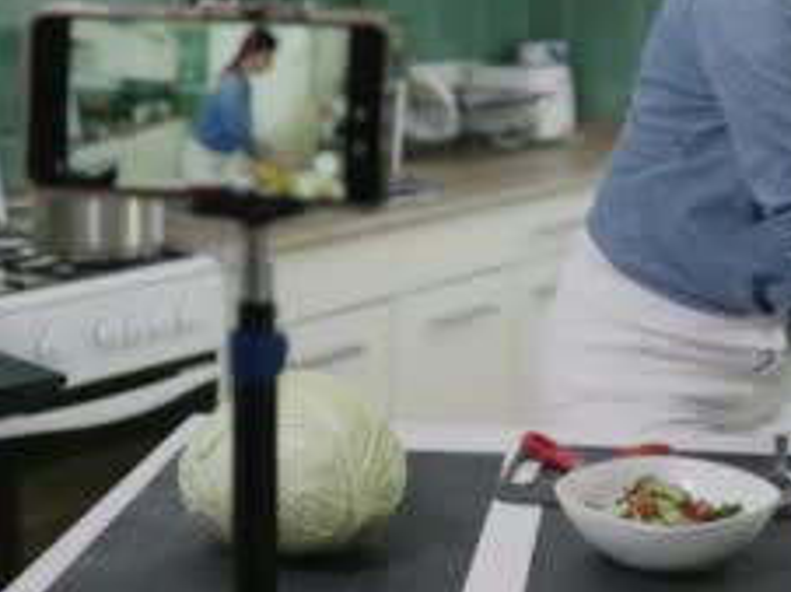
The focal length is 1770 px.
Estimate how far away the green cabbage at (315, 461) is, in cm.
134.8
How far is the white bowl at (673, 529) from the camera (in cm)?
134.5
